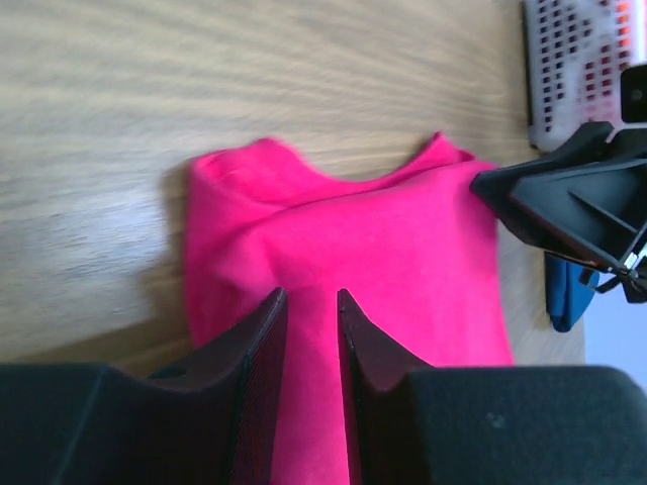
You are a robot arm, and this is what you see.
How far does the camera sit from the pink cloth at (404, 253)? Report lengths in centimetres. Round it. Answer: Approximately 20cm.
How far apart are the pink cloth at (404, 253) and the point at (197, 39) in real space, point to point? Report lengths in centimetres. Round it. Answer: Roughly 13cm.
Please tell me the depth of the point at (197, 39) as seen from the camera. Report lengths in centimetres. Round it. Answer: That's 14cm.
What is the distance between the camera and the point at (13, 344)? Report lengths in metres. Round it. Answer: Looks like 0.10m.
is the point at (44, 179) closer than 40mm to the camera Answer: nope
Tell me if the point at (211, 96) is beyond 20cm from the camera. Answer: nope
